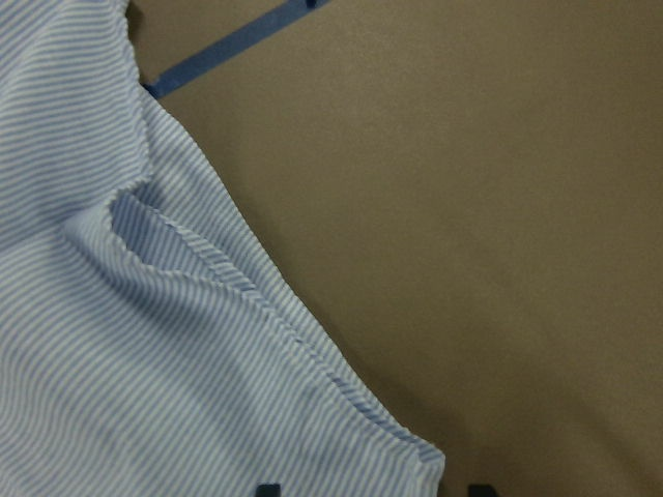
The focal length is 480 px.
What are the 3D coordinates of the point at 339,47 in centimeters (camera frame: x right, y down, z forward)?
(0.3, -7.8, 18.7)

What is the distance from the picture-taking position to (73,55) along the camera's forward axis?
7.18 inches

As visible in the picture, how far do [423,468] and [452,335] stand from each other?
44mm

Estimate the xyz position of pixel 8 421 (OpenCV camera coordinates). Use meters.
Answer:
(-0.111, 0.060, 0.163)

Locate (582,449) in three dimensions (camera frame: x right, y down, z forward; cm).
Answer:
(8.0, 6.5, 15.3)

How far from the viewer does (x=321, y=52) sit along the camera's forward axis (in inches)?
7.39

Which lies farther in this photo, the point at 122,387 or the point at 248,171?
the point at 248,171

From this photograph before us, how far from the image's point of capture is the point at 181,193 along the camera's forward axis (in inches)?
7.06

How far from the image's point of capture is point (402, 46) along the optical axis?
0.185 m

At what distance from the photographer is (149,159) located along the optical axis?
0.597 ft

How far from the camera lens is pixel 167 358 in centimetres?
16.8

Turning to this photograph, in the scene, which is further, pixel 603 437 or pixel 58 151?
pixel 58 151

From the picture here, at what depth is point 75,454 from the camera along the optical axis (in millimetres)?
158

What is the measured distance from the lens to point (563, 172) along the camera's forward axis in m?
0.170

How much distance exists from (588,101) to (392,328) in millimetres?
109

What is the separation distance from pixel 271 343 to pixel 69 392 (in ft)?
0.223

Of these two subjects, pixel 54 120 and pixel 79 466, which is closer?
pixel 79 466

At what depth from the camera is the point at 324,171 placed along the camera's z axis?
178 mm

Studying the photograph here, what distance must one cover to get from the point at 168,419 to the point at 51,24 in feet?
0.510

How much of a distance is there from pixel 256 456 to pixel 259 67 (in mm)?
144

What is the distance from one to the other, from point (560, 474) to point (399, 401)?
0.055 meters
